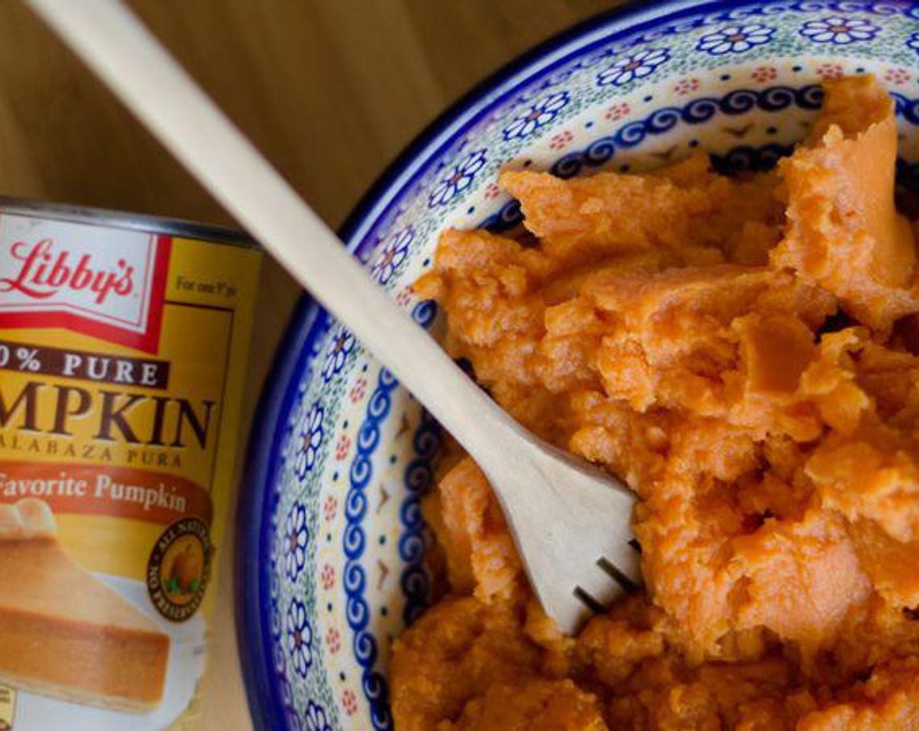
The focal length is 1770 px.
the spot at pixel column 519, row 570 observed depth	37.8 cm.
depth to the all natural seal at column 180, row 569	37.1 cm.
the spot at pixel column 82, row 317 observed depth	36.4 cm.
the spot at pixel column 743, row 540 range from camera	34.8 cm.
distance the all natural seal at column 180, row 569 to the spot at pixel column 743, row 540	11.7 cm.
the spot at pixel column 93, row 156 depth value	40.6 cm.
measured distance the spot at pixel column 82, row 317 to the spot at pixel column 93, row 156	5.7 cm.
